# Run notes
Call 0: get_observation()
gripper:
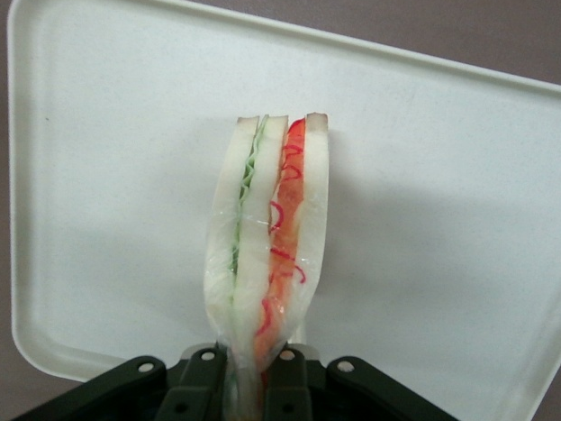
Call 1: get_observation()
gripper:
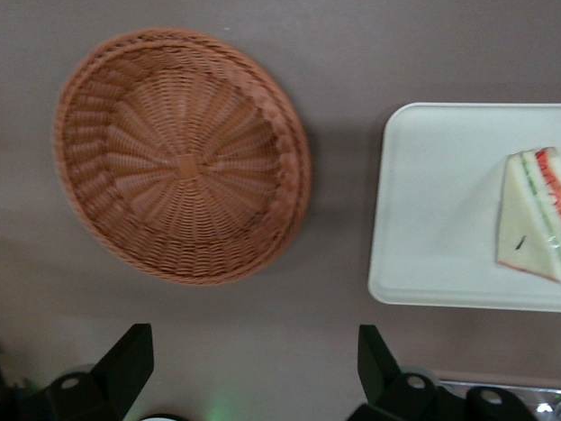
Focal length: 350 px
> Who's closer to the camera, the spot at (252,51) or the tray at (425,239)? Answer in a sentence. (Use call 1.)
It's the spot at (252,51).
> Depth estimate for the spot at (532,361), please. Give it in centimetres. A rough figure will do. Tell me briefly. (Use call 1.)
Somewhere near 50 cm.
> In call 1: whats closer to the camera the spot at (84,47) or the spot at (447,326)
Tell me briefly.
Should be the spot at (84,47).
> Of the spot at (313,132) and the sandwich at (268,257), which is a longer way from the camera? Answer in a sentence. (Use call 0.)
The spot at (313,132) is the farther one.
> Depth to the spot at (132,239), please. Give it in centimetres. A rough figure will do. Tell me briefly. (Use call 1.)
Depth: 45 cm.
